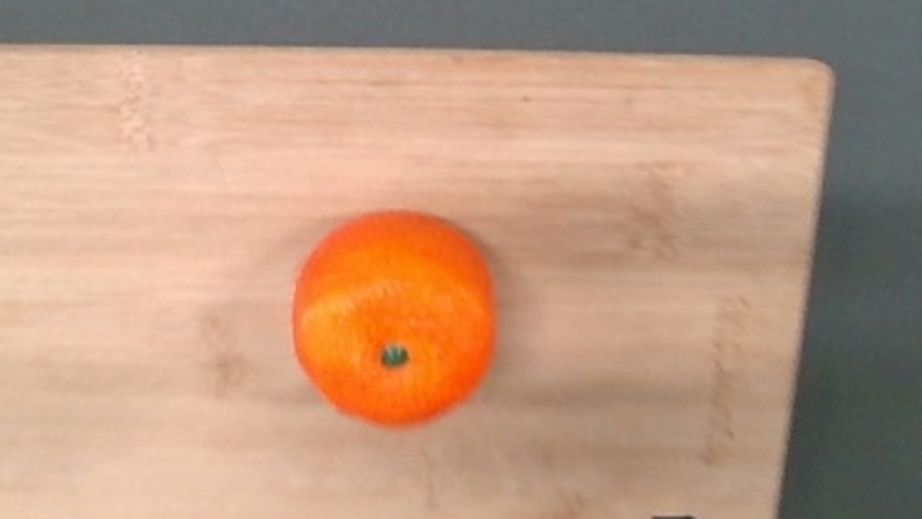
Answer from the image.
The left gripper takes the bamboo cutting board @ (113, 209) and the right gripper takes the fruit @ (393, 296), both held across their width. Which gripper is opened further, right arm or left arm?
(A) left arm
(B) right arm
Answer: (A)
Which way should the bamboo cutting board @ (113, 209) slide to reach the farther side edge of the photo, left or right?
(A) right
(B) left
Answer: (A)
